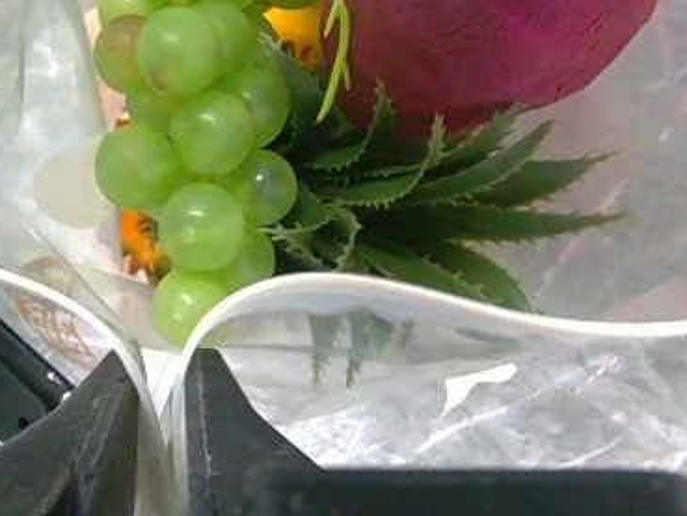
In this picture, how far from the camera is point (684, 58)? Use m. Roughly 0.329 metres.
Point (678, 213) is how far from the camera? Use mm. Point (678, 213) sits about 329 millimetres away.
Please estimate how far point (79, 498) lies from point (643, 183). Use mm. Just about 294 millimetres.
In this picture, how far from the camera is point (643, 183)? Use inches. Roughly 13.1 inches from the viewpoint.
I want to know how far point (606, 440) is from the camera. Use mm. It's about 333 millimetres away.
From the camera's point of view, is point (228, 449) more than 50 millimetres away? Yes
